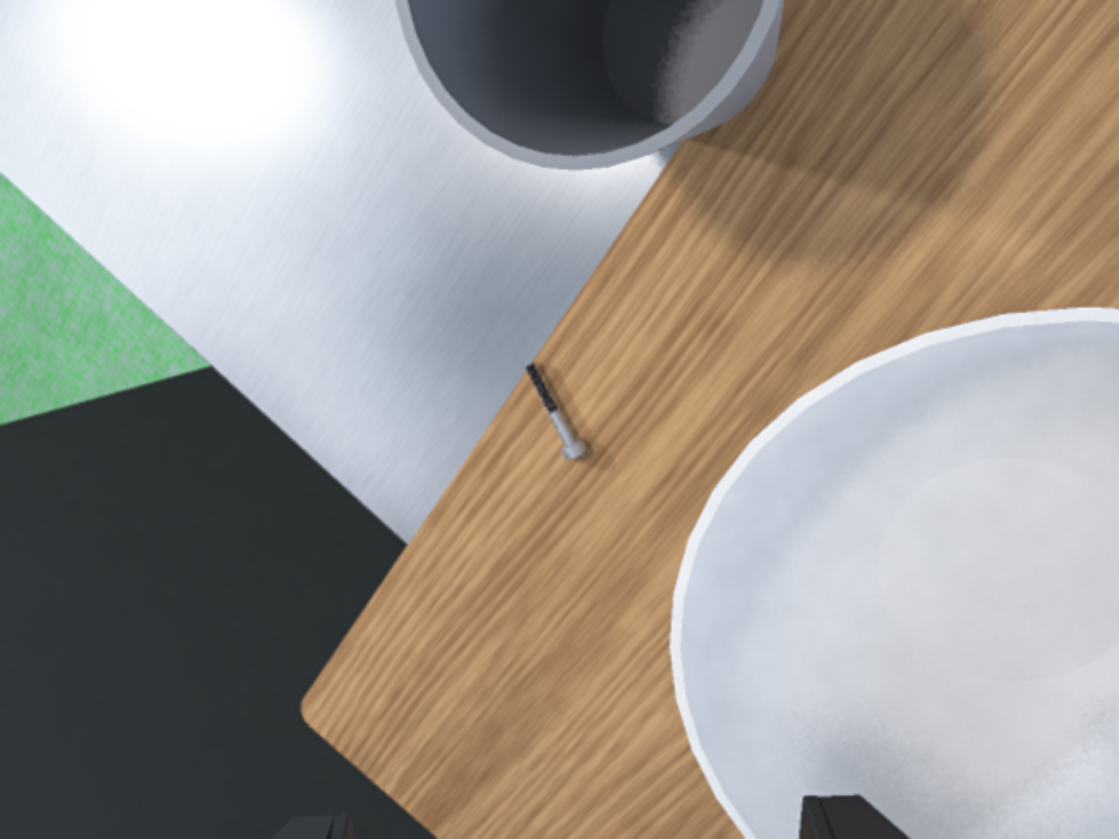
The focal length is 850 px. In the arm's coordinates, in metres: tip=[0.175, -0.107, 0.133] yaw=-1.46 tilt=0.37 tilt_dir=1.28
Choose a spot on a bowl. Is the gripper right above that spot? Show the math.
Bowl: pixel (920, 591)
Going straight down, the gripper lands at: (706, 536)
Offset right in the image ≈ 0.063 m
Offset up in the image ≈ -0.041 m
Image right, in the arm's axes = (cos(yaw), sin(yaw)) = (cos(-1.46), sin(-1.46)) = (0.111, -0.994)
Image up, in the arm's axes = (-sin(yaw), cos(yaw)) = (0.994, 0.111)
Move = offset right × image right + offset up × image up = 0.063 × (0.111, -0.994) + (-0.041) × (0.994, 0.111) = (-0.034, -0.067) m
New position = tip + move = (0.175, -0.107) + (-0.034, -0.067) = (0.141, -0.174) m
Distance to move = √((-0.034)² + (-0.067)²) = 0.075 m
Lined up (within 0.02 m)? 0.075 ≥ 0.02, so no
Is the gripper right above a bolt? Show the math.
Bolt: pixel (556, 416)
Going straight down, the gripper lands at: (706, 536)
Offset right in the image ≈ -0.067 m
Offset up in the image ≈ 0.015 m
Image right, in the arm's axes = (cos(yaw), sin(yaw)) = (cos(-1.46), sin(-1.46)) = (0.111, -0.994)
Image up, in the arm's axes = (-sin(yaw), cos(yaw)) = (0.994, 0.111)
Move = offset right × image right + offset up × image up = -0.067 × (0.111, -0.994) + 0.015 × (0.994, 0.111) = (0.007, 0.068) m
New position = tip + move = (0.175, -0.107) + (0.007, 0.068) = (0.182, -0.039) m
Distance to move = √(0.007² + 0.068²) = 0.068 m
Lined up (within 0.02 m)? 0.068 ≥ 0.02, so no
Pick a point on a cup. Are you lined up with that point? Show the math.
Cup: pixel (590, 70)
Going straight down, the gripper lands at: (706, 536)
Offset right in the image ≈ -0.046 m
Offset up in the image ≈ 0.134 m
Image right, in the arm's axes = (cos(yaw), sin(yaw)) = (cos(-1.46), sin(-1.46)) = (0.111, -0.994)
Image up, in the arm's axes = (-sin(yaw), cos(yaw)) = (0.994, 0.111)
Move = offset right × image right + offset up × image up = -0.046 × (0.111, -0.994) + 0.134 × (0.994, 0.111) = (0.128, 0.061) m
New position = tip + move = (0.175, -0.107) + (0.128, 0.061) = (0.303, -0.046) m
Distance to move = √(0.128² + 0.061²) = 0.142 m
Lined up (within 0.02 m)? 0.142 ≥ 0.02, so no
